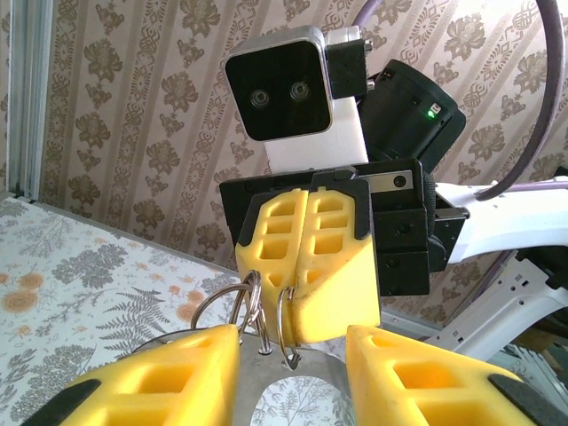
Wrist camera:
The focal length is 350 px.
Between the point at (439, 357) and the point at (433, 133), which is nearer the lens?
point at (439, 357)

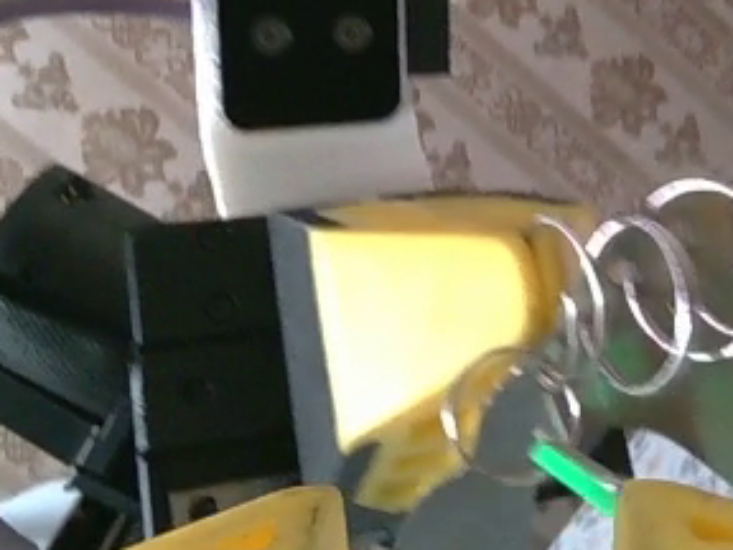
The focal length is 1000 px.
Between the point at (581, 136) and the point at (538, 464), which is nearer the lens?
point at (538, 464)

